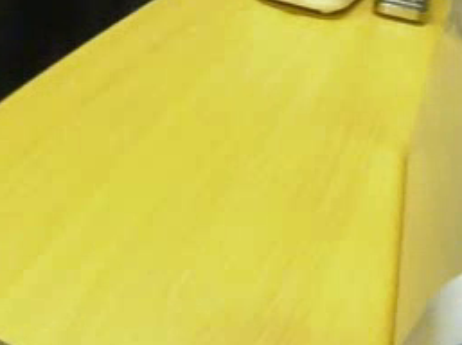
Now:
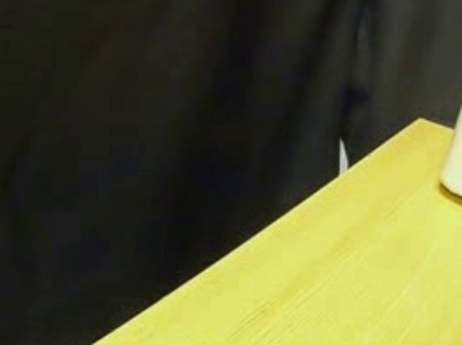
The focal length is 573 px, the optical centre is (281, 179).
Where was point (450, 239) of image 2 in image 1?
[260, 33]
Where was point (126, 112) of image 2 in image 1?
out of view
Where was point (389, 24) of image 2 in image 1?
out of view
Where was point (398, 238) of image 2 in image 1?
[210, 36]
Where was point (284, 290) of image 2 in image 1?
[102, 87]
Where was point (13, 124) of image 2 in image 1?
out of view
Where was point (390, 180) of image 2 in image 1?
out of view
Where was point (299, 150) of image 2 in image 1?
out of view
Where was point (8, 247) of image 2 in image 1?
out of view
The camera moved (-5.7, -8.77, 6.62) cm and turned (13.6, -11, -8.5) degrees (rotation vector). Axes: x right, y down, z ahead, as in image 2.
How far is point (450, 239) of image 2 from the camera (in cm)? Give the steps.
In image 1: (260, 33)
Lens distortion: too large to triangulate
Depth ~ 54.8 cm
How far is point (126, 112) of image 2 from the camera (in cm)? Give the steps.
In image 1: out of view, so can't triangulate
Depth ~ 56.4 cm
